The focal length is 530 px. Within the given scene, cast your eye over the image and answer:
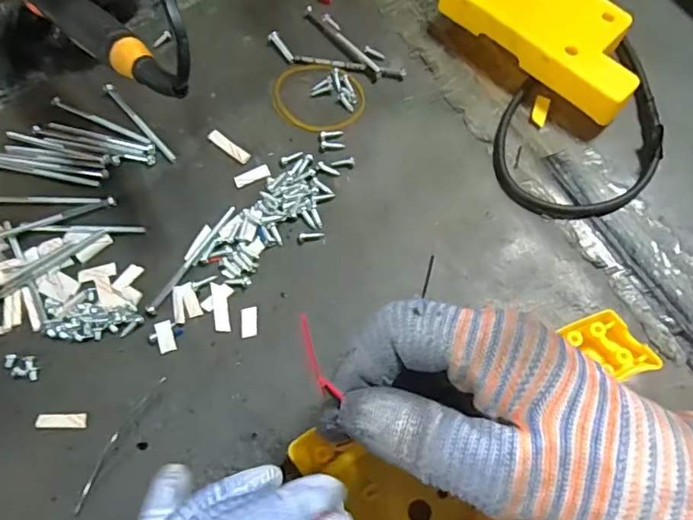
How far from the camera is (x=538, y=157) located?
1.000ft

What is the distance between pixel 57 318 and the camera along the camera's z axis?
0.296 metres

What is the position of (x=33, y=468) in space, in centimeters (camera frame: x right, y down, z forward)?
(-15.4, 10.2, 27.3)

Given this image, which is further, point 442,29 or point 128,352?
point 442,29

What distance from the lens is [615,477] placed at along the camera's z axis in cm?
15.4

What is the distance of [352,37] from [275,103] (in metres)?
0.067

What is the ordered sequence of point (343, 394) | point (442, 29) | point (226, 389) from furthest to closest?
point (442, 29), point (226, 389), point (343, 394)

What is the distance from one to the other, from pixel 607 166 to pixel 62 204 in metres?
0.317

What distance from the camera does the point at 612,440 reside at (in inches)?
6.15

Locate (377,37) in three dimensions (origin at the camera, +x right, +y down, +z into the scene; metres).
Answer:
(0.020, -0.144, 0.341)

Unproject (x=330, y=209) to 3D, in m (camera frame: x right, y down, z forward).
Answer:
(-0.009, -0.029, 0.304)

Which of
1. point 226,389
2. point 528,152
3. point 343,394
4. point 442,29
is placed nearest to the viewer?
point 343,394

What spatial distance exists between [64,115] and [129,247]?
4.08 inches

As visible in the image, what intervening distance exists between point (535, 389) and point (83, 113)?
1.025ft

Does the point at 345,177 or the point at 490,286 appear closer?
the point at 490,286

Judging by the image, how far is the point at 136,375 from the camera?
0.284 meters

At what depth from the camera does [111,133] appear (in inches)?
13.02

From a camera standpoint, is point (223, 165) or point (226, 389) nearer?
point (226, 389)

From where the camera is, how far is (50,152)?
12.98 inches

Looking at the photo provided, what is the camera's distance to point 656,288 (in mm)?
274

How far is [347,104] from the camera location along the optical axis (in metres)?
0.326

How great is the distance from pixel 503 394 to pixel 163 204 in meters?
0.228

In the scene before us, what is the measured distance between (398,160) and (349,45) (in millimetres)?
88
